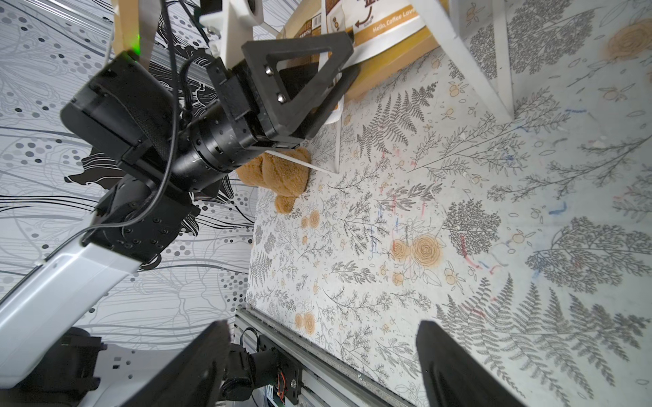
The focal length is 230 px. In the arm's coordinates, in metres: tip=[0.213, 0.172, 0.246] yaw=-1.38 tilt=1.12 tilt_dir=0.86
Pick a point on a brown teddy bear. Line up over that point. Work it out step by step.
Brown teddy bear: pixel (272, 173)
Spot straight below the gripper: (504, 306)
Gap right in the image ≈ -0.349 m
Gap up in the image ≈ 0.235 m
Image right, in the arm's axes = (cos(yaw), sin(yaw)) = (cos(-1.38), sin(-1.38)) = (0.190, -0.982)
Image up, in the arm's axes = (-sin(yaw), cos(yaw)) = (0.982, 0.190)
Move = gap right × image right + gap up × image up = -0.349 × (0.190, -0.982) + 0.235 × (0.982, 0.190) = (0.164, 0.387) m
New position = tip + move = (0.213, 0.172) + (0.164, 0.387) = (0.377, 0.559) m
Distance to move = √(0.164² + 0.387²) = 0.420 m
Already lined up (within 0.02 m)? 0.420 ≥ 0.02, so no
